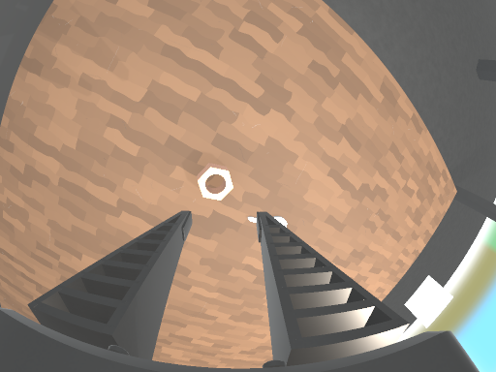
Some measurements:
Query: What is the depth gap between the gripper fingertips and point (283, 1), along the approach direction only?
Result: About 113 mm
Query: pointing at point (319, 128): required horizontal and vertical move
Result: Right: 100 mm, up: 46 mm
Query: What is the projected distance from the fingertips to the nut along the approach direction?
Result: About 97 mm
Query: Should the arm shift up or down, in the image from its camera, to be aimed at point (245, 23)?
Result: Up
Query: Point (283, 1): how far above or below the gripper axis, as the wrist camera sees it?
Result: Up: 190 mm
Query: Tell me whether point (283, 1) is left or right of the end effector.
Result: Right
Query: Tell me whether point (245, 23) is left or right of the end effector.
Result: Right
